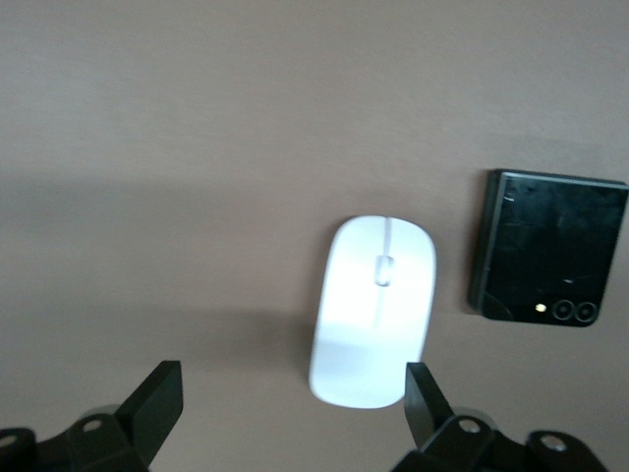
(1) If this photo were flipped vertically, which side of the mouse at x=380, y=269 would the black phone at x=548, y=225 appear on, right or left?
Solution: right
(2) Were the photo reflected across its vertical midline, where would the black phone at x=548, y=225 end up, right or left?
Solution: left
